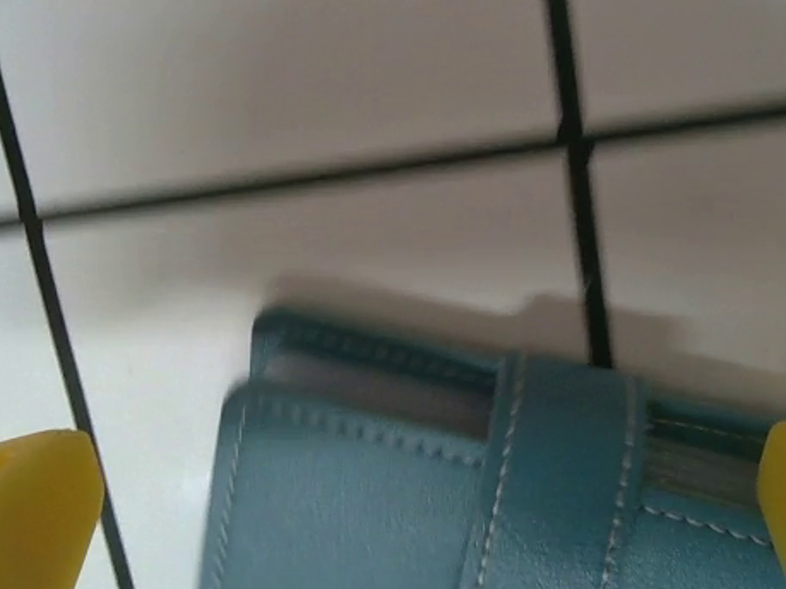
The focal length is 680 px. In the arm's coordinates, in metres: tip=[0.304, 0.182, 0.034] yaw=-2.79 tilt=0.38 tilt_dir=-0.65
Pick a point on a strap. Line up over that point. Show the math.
Strap: pixel (559, 488)
Spot straight below the gripper: (438, 432)
Error right in the image ~ 0.018 m
Error up in the image ~ -0.007 m
Image right, in the arm's axes = (cos(yaw), sin(yaw)) = (cos(-2.79), sin(-2.79)) = (-0.939, -0.344)
Image up, in the arm's axes = (-sin(yaw), cos(yaw)) = (0.344, -0.939)
Move = error right * image right + error up * image up = 0.018 * (-0.939, -0.344) + (-0.007) * (0.344, -0.939) = (-0.019, 0.000) m
Goal = tip + move = (0.304, 0.182) + (-0.019, 0.000) = (0.285, 0.182) m
Length of the move = sqrt((-0.019)**2 + 0.000**2) = 0.019 m
Lined up already (within 0.02 m)? 0.019 < 0.02, so yes
